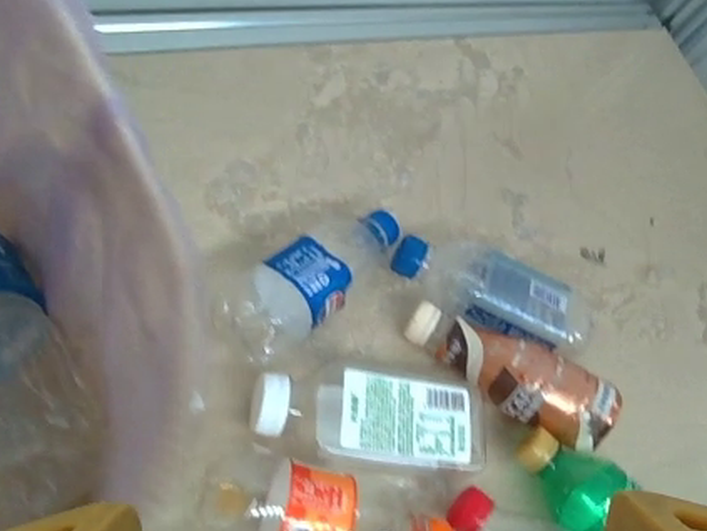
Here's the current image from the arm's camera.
Camera distance of the spot at pixel [276, 413] in inches?
15.8
Need depth of the spot at pixel [193, 386] from the camera. Give it in inches.
5.3
What's the camera depth reading for the spot at pixel [238, 495] in inches?
15.6
Camera-to-spot at pixel [462, 491] range in inches?
18.2
Depth to the spot at pixel [661, 416], please. Give it in inches.
21.9
